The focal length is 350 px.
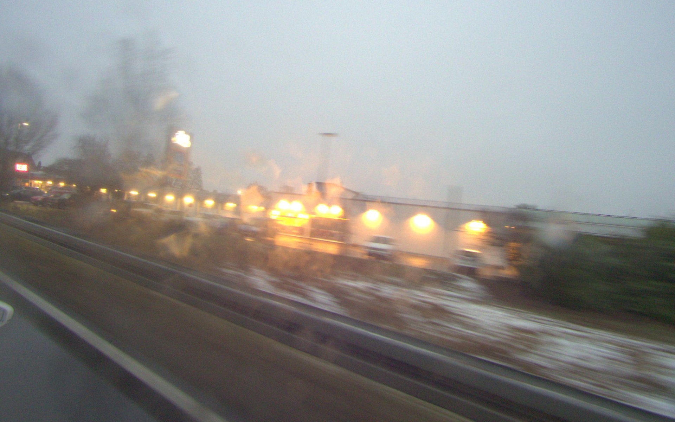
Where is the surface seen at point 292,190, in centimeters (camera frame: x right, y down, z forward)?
(-598, -376, 4470)

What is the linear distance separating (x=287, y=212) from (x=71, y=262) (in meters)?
33.7

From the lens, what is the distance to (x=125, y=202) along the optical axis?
11912mm

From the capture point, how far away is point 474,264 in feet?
70.7

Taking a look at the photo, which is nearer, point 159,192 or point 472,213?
point 159,192

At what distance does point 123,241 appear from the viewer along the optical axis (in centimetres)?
1279

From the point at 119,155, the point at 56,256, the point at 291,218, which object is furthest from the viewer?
the point at 291,218

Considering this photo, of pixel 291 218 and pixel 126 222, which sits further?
pixel 291 218

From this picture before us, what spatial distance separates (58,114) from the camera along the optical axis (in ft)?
59.3

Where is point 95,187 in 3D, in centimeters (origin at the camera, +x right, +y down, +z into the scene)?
(-820, -105, 1169)

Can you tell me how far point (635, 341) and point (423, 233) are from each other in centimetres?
2133

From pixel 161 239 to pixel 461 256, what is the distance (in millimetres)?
16925

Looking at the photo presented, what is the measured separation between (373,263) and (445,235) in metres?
13.0

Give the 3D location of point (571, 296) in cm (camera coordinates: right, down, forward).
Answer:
(1118, 353, 1671)

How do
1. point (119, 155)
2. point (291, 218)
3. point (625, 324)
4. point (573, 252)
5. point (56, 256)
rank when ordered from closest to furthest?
1. point (56, 256)
2. point (119, 155)
3. point (625, 324)
4. point (573, 252)
5. point (291, 218)

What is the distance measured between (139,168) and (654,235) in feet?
80.7

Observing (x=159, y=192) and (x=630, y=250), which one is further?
(x=630, y=250)

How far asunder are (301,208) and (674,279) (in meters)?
30.3

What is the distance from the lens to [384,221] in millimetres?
34863

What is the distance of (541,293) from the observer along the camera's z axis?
18.4 m

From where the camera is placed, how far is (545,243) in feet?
57.5

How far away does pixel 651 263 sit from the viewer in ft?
57.3

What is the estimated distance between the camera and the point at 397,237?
34.2 metres
